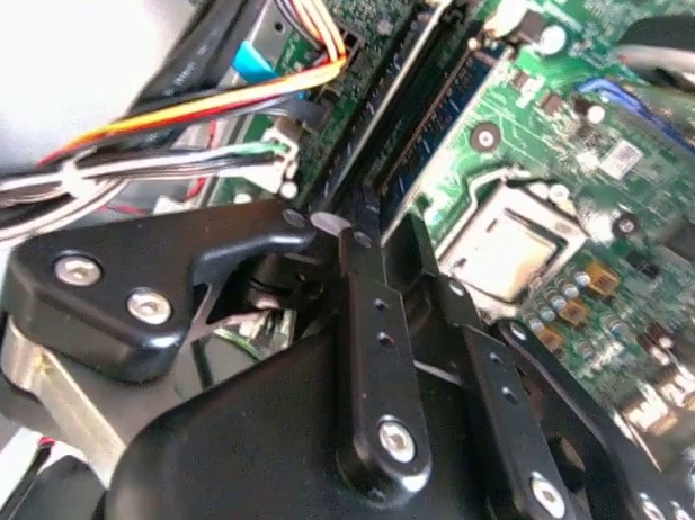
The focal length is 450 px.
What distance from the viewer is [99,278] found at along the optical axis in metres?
0.071

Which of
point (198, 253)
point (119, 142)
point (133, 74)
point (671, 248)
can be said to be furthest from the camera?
point (671, 248)

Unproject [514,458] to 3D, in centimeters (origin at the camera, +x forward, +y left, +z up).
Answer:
(7.2, -2.7, -3.2)

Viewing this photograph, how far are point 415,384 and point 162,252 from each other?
0.051m

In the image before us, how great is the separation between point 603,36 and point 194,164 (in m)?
0.143

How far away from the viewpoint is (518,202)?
0.176m

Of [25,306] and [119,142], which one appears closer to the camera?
[25,306]

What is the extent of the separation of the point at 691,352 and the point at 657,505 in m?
0.172

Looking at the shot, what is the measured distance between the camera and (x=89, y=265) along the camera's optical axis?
7.2 cm

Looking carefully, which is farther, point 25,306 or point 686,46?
point 686,46

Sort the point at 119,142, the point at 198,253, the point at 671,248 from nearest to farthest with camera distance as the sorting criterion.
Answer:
the point at 198,253 < the point at 119,142 < the point at 671,248

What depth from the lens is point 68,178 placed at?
4.55 inches

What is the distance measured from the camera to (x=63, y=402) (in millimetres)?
69

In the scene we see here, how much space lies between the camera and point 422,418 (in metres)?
0.071

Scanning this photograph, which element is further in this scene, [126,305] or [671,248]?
[671,248]

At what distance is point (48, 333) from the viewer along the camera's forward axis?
67 millimetres

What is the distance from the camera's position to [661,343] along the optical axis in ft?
0.683

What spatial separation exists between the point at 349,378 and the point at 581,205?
15.1cm

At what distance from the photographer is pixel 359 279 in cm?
9.8

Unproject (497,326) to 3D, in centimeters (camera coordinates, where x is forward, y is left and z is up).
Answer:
(11.9, -4.0, -1.8)

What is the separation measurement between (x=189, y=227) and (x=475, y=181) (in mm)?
120

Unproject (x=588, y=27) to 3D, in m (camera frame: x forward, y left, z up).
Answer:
(0.149, -0.082, 0.079)

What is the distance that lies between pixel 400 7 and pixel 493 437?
0.134 metres
